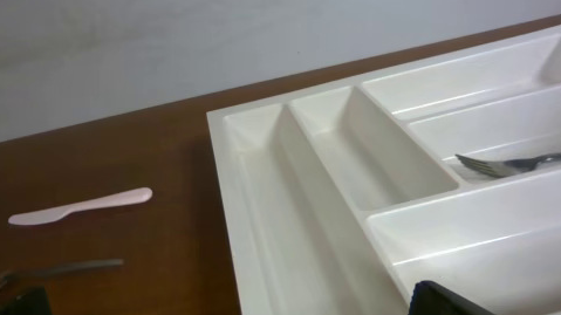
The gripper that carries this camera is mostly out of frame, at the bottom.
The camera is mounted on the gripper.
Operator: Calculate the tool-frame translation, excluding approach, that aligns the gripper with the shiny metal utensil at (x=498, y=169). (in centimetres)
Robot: To center the shiny metal utensil at (x=498, y=169) on the tool axis, the gripper moves 23.9 cm right and 7.7 cm down.
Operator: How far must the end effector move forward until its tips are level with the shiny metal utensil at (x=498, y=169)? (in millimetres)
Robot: The shiny metal utensil at (x=498, y=169) is 234 mm ahead.
